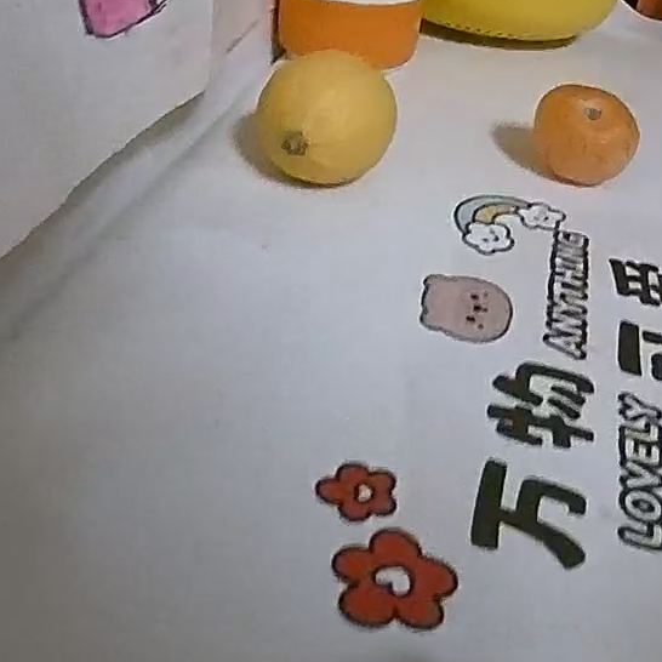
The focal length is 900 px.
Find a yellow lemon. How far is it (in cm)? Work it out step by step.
Position in the image: (326, 120)
Edges: (262, 90), (386, 152)
Apparent span = sqrt((386 - 262)^2 + (152 - 90)^2) = 139 px
True span: about 5.5 cm
Distance from the camera = focal length * true span / apparent span = 900 * 5.5 / 139 = 35.6 cm
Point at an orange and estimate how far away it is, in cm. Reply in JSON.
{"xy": [585, 136], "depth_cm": 35.5}
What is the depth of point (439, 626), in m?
0.208
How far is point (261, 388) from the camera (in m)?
0.266
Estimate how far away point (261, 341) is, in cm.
28.1
